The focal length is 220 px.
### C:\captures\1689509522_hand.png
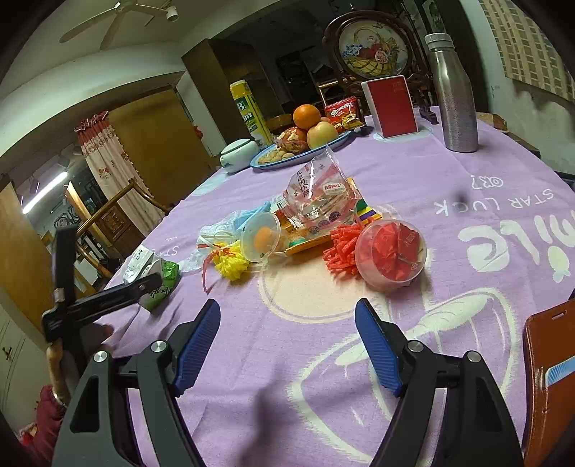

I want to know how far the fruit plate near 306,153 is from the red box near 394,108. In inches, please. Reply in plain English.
Measured point to point, the fruit plate near 306,153 and the red box near 394,108 are 9 inches apart.
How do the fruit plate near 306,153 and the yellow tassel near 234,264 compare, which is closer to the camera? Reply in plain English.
Checking the fruit plate near 306,153 against the yellow tassel near 234,264, the one with less depth is the yellow tassel.
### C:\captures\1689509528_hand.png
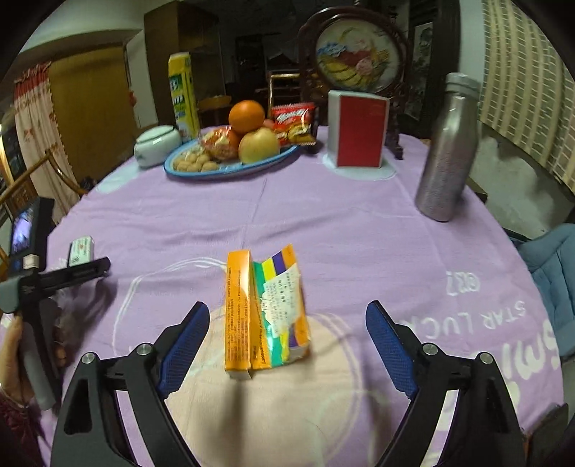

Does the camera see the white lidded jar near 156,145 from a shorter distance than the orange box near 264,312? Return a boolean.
false
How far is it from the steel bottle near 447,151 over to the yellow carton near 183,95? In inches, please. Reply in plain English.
The steel bottle near 447,151 and the yellow carton near 183,95 sit about 24 inches from each other.
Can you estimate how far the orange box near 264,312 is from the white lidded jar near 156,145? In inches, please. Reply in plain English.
The vector from the white lidded jar near 156,145 to the orange box near 264,312 has a length of 20 inches.
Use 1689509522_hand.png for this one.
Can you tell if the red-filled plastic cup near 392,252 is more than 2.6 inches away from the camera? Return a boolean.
true
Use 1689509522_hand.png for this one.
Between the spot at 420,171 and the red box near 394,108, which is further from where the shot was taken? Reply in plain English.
Of the red box near 394,108 and the spot at 420,171, the more distant from the viewpoint is the red box near 394,108.
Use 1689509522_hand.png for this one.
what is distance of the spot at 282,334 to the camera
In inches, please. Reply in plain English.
The z-distance from the camera to the spot at 282,334 is 7 inches.
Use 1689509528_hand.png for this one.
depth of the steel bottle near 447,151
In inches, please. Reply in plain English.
The distance between the lens and the steel bottle near 447,151 is 8 inches.
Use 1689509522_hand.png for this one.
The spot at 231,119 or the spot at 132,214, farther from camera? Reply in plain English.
Measured from the camera, the farther of the spot at 231,119 and the spot at 132,214 is the spot at 231,119.
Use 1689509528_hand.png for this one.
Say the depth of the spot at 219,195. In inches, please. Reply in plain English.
The spot at 219,195 is at a depth of 13 inches.
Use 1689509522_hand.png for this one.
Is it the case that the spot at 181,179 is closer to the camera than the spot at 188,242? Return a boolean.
false
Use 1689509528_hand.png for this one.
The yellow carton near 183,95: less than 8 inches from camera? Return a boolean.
false
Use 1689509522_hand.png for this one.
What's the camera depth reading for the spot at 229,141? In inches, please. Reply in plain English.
In camera coordinates, the spot at 229,141 has a depth of 94 inches.
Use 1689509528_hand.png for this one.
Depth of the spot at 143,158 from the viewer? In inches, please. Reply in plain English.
The distance between the lens and the spot at 143,158 is 18 inches.
